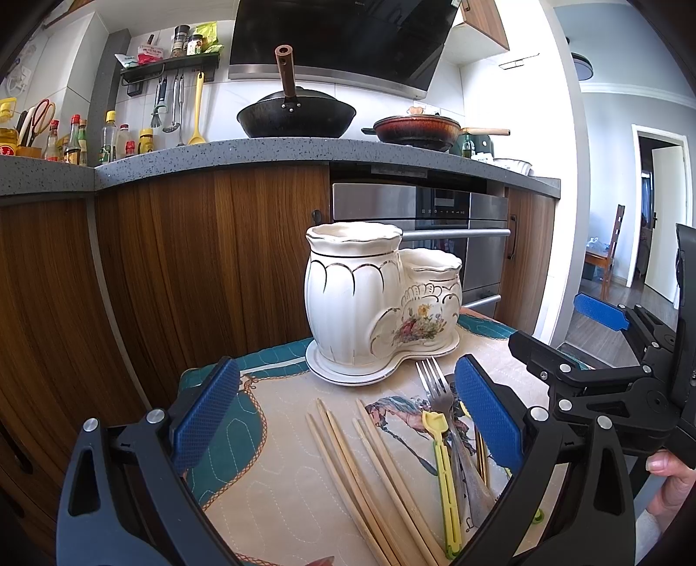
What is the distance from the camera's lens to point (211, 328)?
47.8 centimetres

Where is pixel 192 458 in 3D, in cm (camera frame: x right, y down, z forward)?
(-4.8, 5.4, 6.1)

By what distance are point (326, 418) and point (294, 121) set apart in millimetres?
672

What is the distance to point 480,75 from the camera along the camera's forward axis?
3.249 feet

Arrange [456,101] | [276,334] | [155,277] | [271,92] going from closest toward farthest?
[155,277]
[276,334]
[271,92]
[456,101]

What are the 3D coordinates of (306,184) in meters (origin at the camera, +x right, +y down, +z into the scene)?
(-0.072, -0.189, 0.472)

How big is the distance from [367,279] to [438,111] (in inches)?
54.59

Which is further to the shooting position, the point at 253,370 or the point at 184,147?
the point at 184,147

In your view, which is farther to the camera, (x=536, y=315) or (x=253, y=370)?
(x=536, y=315)

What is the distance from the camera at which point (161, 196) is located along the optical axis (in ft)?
1.207

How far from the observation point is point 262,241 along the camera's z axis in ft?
1.550

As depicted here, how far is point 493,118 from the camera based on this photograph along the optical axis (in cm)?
103.2

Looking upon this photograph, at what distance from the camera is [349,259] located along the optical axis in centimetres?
20.9

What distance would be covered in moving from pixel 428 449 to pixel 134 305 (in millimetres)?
528

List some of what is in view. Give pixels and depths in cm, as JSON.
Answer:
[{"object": "pan", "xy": [417, 130], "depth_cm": 75.1}, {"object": "wok", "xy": [296, 116], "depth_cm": 58.1}, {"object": "cream ceramic utensil holder", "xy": [373, 300], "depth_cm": 21.5}]

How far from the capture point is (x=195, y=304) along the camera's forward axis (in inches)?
17.79

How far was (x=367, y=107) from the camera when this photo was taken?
100.6cm

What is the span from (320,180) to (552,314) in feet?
3.898
